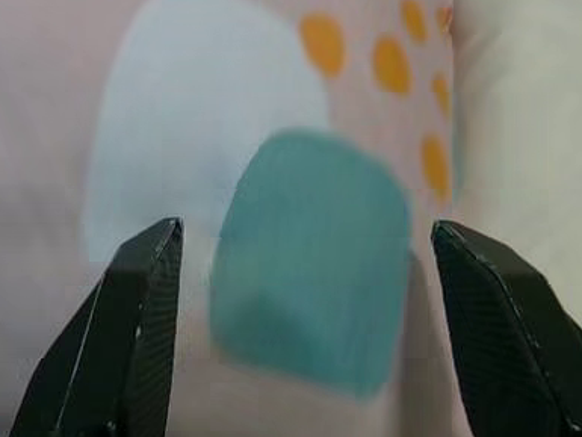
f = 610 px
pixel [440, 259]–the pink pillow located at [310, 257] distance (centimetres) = 2.5
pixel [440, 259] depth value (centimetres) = 11.7
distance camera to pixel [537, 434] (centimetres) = 7.8
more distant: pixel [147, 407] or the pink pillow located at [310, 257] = pink pillow located at [310, 257]
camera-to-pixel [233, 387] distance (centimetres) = 11.0
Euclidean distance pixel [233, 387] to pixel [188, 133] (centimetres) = 4.7
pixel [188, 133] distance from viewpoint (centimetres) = 11.4
